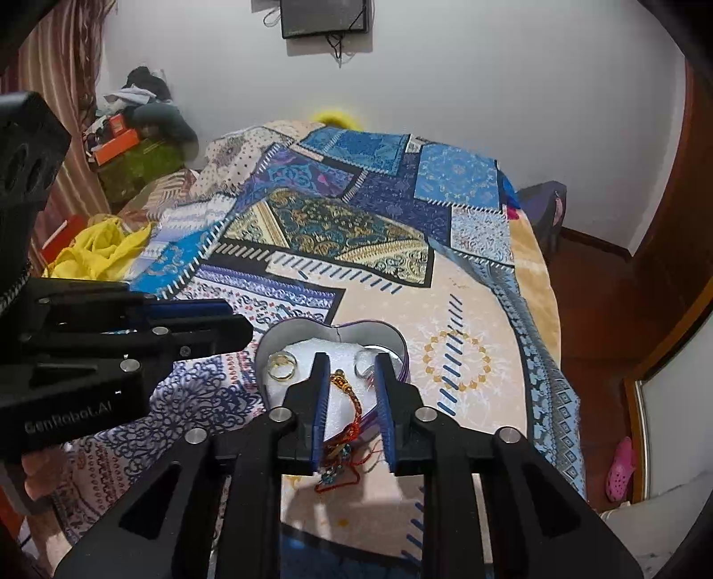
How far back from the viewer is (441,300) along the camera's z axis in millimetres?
237

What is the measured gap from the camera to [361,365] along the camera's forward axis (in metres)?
0.172

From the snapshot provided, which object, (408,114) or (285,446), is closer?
(285,446)

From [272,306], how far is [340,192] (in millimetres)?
345

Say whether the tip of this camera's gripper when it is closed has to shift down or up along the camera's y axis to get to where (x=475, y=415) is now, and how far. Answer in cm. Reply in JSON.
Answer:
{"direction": "down", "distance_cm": 4.4}

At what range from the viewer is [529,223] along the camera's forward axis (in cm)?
47.2

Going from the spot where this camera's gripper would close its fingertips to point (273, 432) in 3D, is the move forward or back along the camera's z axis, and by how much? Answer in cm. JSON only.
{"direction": "back", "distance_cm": 6.0}

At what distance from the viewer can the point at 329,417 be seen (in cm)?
14.3

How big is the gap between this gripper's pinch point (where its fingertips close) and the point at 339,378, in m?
0.040

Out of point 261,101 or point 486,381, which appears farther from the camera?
point 261,101

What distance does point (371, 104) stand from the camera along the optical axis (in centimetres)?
108.1

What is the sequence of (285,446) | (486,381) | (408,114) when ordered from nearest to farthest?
(285,446), (486,381), (408,114)

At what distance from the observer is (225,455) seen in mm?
61

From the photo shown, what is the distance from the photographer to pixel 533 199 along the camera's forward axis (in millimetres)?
1028

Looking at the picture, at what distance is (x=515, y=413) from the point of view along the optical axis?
15.3 cm

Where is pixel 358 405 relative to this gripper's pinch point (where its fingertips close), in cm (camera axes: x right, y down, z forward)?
(0.5, 2.4, 1.2)

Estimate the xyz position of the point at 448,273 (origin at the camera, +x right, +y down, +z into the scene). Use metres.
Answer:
(0.104, -0.022, 0.271)

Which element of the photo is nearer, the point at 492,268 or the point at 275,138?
the point at 492,268

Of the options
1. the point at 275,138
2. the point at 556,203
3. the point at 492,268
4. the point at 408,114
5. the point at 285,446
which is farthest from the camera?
the point at 408,114

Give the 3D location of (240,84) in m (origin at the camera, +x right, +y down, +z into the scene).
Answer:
(-0.567, -1.118, 1.068)

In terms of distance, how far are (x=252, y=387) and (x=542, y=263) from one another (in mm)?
505

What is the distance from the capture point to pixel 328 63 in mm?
950

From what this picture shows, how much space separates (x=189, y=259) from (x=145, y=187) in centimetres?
107.1

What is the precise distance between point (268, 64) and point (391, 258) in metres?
1.386

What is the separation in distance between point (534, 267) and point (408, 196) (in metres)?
0.292

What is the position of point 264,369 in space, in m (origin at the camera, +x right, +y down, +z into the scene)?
(-0.055, 0.049, 0.172)

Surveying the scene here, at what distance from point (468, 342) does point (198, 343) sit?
187 millimetres
